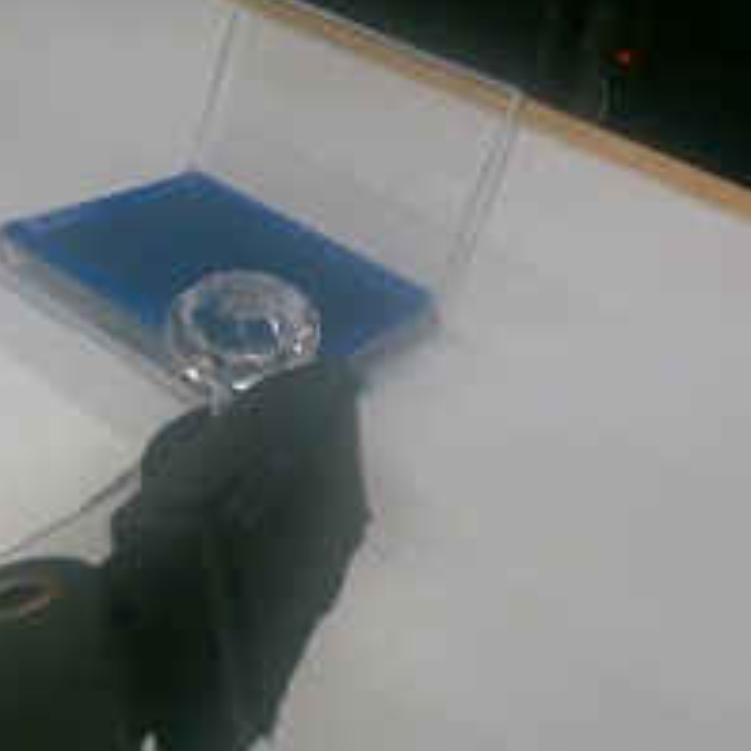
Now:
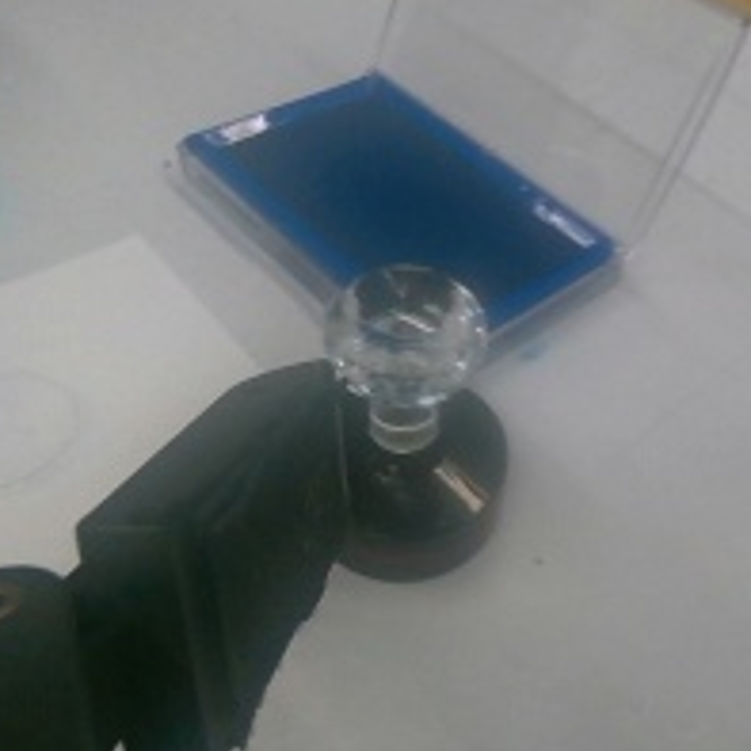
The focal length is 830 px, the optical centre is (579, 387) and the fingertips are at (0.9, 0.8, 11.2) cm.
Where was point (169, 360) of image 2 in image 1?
out of view
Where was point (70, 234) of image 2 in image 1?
out of view
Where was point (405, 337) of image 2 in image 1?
[243, 331]
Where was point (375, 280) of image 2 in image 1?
[208, 287]
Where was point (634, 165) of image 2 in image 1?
[437, 236]
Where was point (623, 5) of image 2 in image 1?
[414, 117]
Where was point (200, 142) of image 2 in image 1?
[19, 229]
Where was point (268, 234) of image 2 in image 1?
[94, 305]
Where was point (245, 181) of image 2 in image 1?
[69, 259]
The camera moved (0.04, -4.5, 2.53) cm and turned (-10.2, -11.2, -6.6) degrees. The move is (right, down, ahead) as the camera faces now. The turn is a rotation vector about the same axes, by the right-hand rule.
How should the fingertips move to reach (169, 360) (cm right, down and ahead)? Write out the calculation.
Match in image 1: out of view, so can't triangulate
Estimated depth: about 24.2 cm
Right of the camera = (x - centre x) * depth / focal length = (169 - 579) * 24.2 / 830 = -12.0 cm
Down from the camera = (y - centre y) * depth / focal length = (360 - 387) * 24.2 / 830 = -0.8 cm
Offset = (right, down, depth) - fingertips = (-12.0, -0.8, 24.2) - (0.9, 0.8, 11.2) = (-12.9, -1.6, 13.0) cm
Is that point where the fingertips would close? no
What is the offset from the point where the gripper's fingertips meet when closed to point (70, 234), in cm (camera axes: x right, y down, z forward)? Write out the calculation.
Match in image 1: out of view, so can't triangulate
Estimated depth: about 26.9 cm
Right of the camera: about -16.7 cm
Down from the camera: about -5.0 cm
Offset = (right, down, depth) - fingertips = (-16.7, -5.0, 26.9) - (0.9, 0.8, 11.2) = (-17.6, -5.8, 15.7) cm
Is that point where the fingertips would close? no
